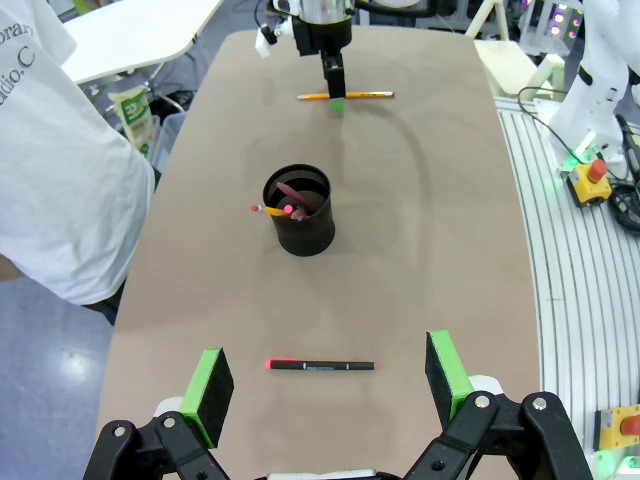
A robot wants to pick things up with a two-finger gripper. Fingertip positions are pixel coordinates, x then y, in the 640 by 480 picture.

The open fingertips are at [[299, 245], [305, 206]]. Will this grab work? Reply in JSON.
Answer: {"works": true}

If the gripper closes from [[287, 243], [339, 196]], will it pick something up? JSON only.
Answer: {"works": true}

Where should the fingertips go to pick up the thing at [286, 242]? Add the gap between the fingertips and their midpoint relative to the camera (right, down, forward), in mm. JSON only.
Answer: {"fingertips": [[266, 229], [335, 205]], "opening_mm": 88, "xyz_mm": [-26, -36, 432]}

